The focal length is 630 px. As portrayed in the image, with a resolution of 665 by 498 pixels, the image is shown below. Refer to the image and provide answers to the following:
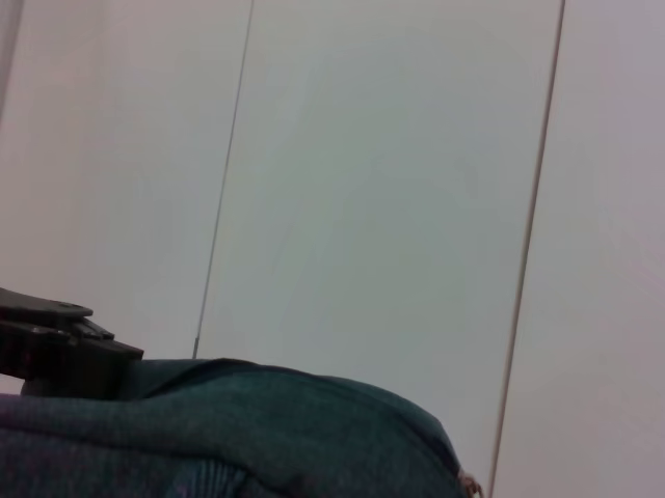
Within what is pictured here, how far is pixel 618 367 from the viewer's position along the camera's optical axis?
0.39 m

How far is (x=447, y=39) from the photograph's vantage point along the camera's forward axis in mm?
514

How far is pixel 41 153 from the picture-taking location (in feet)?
3.30

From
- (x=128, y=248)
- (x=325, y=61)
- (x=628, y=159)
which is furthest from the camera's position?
(x=128, y=248)

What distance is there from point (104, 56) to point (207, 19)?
23.5cm

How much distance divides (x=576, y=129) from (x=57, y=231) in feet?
2.51

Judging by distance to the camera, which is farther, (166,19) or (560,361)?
(166,19)

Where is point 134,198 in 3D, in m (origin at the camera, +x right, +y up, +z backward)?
(-0.263, 0.068, -0.811)

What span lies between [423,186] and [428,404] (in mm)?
174

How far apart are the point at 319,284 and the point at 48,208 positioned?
57.9 centimetres

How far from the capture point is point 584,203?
1.384 feet

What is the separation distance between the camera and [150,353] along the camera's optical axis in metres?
0.75

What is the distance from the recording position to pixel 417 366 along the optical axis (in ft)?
1.63

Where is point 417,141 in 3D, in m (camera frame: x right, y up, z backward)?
(0.065, 0.092, -0.524)

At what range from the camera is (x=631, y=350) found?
1.282 ft

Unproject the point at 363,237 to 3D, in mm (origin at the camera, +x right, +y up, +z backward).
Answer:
(21, 13, -552)

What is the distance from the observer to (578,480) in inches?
15.79

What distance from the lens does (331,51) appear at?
0.61m

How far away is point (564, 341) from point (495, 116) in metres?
0.17

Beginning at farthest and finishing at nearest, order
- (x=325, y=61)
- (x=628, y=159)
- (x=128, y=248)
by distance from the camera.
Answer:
1. (x=128, y=248)
2. (x=325, y=61)
3. (x=628, y=159)

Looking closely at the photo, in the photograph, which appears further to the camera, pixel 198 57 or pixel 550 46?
pixel 198 57

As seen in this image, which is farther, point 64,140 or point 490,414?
point 64,140

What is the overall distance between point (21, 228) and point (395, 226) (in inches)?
29.08
